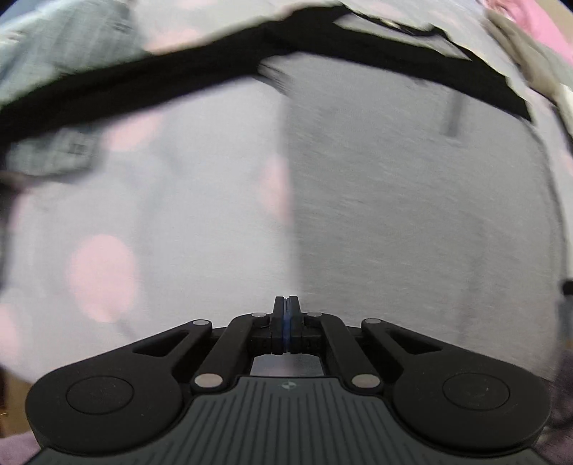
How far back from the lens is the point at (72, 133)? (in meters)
0.188m.
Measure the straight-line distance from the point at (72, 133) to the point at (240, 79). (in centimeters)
18.0cm.
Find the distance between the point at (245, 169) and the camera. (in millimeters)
208mm.
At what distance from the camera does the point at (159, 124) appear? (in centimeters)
22.0cm.
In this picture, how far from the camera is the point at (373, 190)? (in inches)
8.0in.
